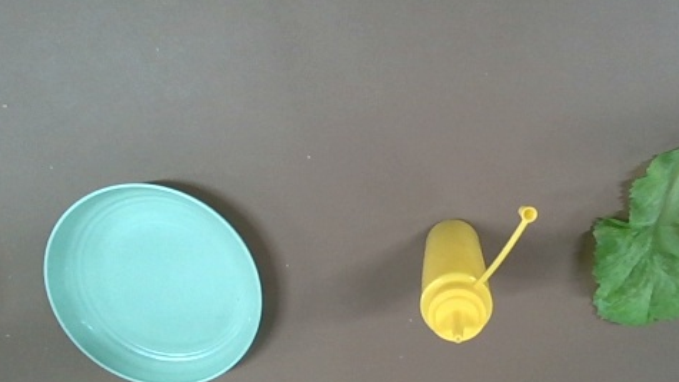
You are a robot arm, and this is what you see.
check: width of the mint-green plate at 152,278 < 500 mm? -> yes
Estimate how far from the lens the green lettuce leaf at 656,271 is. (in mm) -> 488
